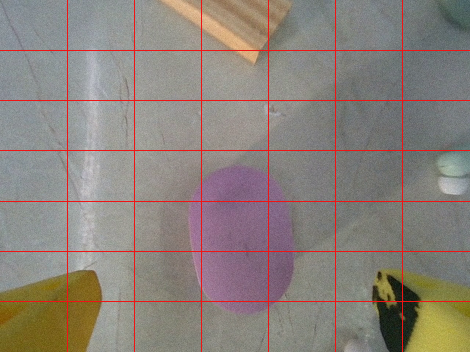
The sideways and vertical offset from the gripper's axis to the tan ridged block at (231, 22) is 0.2 cm left and 7.8 cm up.
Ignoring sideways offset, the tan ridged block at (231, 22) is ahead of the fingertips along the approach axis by 7.7 cm.
